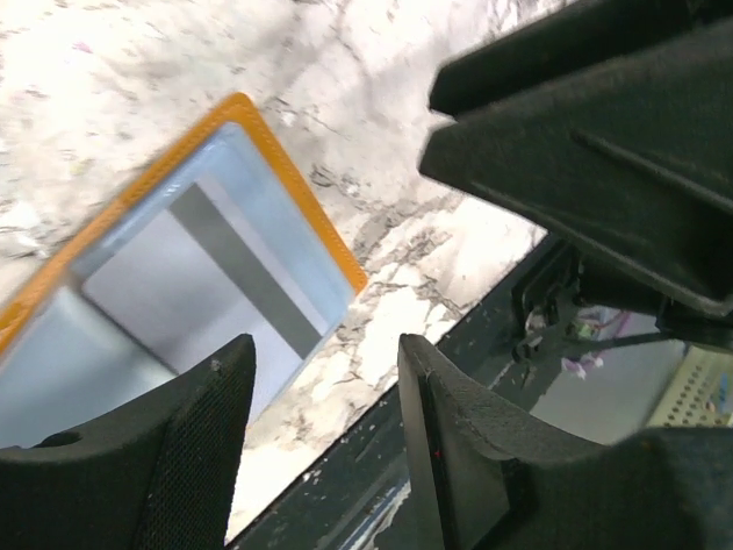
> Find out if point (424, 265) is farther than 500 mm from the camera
No
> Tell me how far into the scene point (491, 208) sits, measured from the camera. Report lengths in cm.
31.8 cm
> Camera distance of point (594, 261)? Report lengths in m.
0.392 m
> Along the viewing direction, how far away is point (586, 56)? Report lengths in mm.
132 mm
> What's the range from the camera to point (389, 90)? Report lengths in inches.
9.3 in
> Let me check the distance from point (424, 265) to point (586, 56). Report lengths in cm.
15.8 cm
